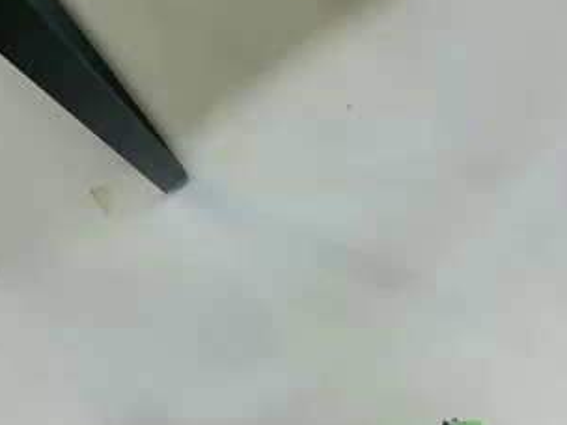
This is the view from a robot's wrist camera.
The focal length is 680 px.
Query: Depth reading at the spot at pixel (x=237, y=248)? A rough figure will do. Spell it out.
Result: Two hundred forty-six millimetres.
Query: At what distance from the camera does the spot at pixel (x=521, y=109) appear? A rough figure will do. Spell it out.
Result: Two hundred forty-seven millimetres.
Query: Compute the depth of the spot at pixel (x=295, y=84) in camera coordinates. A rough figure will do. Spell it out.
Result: Two hundred fifty-six millimetres.
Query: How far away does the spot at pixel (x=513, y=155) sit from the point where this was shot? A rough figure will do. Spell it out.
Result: Two hundred forty-four millimetres.
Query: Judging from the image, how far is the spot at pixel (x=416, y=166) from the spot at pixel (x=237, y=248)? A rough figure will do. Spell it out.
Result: Seventy-two millimetres.
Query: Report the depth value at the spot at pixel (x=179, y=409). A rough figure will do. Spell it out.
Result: Two hundred thirty-six millimetres.
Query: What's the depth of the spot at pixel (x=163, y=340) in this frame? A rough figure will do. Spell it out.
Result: Two hundred forty-one millimetres.
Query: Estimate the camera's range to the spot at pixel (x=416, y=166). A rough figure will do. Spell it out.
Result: Two hundred forty-six millimetres.
